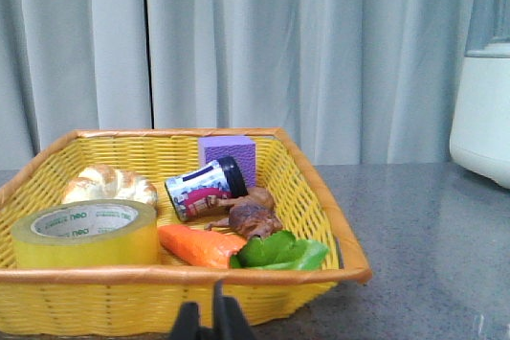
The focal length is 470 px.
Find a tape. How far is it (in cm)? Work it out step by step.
Pixel: (106, 238)
Edges: (12, 236), (156, 230)
Size in pixels = sqrt((156 - 12)**2 + (236 - 230)**2) = 144 px
True size ~ 10.4 cm
Distance from the camera = focal length * true size / size in pixels = 470 * 10.4 / 144 = 33.9 cm
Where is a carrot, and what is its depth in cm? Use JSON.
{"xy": [200, 247], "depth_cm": 36.3}
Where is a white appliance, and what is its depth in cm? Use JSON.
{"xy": [481, 122], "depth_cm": 59.5}
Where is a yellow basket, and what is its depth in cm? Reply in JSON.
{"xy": [104, 302], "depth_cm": 28.9}
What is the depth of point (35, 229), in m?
0.362
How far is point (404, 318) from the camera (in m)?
0.330
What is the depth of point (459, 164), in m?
0.673
